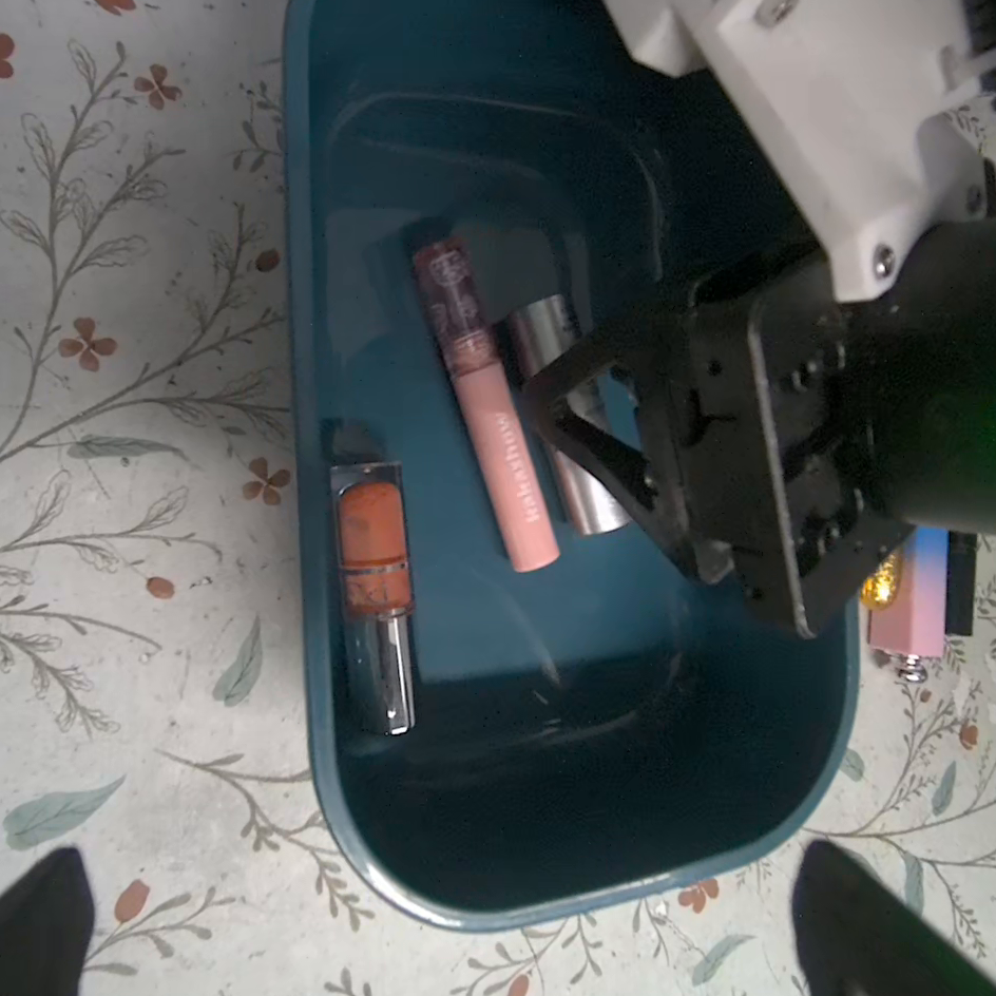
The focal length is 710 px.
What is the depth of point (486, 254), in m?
0.241
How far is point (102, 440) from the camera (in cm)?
20.5
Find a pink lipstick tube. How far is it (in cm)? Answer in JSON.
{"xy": [447, 286], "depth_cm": 22.4}
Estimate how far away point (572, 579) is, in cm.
25.1
